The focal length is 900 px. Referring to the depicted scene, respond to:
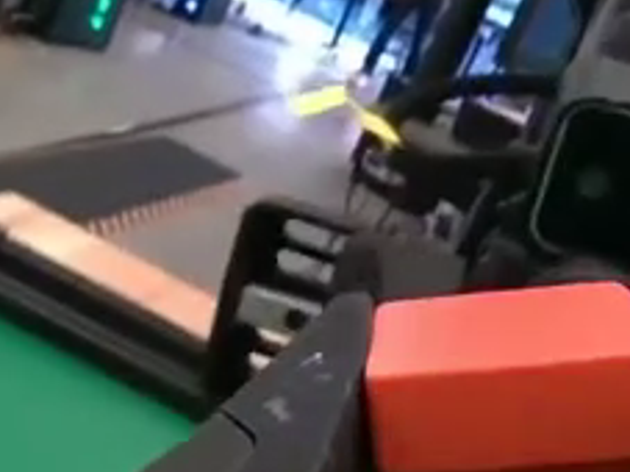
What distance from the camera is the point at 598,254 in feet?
0.783

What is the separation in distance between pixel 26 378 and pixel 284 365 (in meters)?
0.500

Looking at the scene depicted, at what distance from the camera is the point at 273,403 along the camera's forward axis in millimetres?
78

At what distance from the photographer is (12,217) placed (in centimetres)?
71.4

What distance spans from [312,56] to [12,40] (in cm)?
165.9

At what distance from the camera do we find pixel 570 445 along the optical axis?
83mm

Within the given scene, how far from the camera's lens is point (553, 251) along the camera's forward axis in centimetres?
24.0

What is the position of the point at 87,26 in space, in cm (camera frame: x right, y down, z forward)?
(-112.7, -105.8, 462.9)

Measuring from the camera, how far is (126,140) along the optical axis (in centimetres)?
371.8

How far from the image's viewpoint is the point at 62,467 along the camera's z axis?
497 millimetres

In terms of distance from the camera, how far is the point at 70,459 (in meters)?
0.503

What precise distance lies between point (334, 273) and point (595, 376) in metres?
0.144

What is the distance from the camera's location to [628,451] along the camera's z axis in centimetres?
8.3

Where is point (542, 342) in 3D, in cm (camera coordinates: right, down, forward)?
(2.2, 1.0, 8.6)

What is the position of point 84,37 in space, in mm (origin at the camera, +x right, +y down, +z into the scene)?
(-1162, -1021, 4719)
